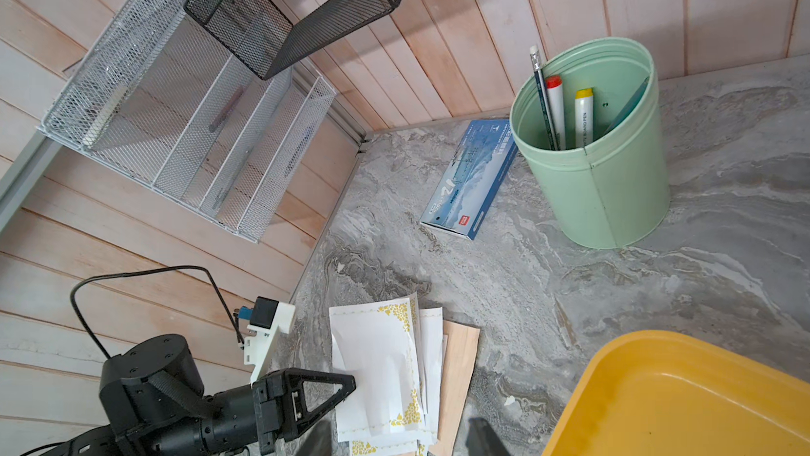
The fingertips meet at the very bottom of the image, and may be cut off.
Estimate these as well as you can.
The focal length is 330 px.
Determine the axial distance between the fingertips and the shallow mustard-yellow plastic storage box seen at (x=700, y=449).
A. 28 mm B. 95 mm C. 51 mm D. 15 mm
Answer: B
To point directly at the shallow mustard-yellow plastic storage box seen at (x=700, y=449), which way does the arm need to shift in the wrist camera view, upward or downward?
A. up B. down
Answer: B
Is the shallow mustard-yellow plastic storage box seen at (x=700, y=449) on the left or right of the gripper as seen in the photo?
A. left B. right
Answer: B
